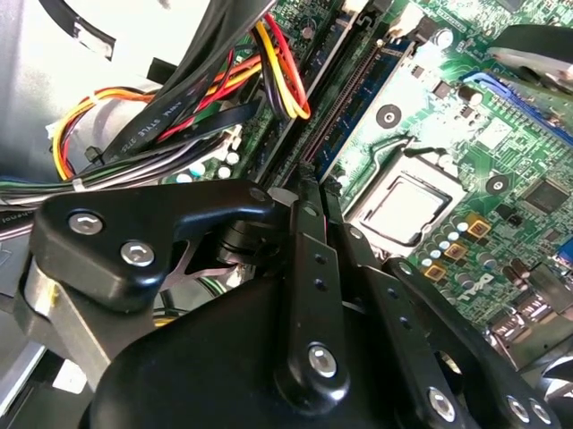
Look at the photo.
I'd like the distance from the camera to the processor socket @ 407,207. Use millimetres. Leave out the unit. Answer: 189
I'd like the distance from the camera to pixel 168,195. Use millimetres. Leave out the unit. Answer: 93
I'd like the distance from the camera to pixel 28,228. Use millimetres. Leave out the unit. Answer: 116
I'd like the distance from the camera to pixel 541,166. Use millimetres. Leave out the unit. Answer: 183
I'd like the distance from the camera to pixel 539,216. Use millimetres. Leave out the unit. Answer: 200
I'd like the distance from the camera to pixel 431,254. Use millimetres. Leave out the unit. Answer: 205
